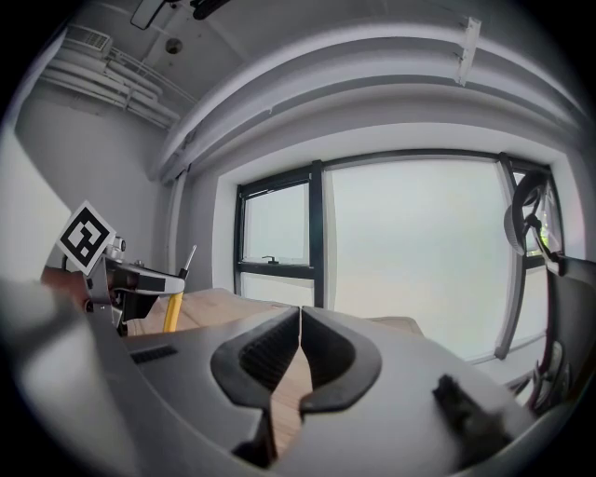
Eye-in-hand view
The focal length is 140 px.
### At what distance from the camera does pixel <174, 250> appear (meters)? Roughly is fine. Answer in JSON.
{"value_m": 1.29}

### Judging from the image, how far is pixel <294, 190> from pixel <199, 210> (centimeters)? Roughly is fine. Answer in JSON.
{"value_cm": 108}

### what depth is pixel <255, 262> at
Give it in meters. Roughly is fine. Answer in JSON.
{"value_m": 1.35}

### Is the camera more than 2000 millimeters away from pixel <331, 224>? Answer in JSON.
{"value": false}

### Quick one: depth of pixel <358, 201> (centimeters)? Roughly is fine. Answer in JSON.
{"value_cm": 101}

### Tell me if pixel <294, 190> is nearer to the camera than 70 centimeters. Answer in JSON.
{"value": false}

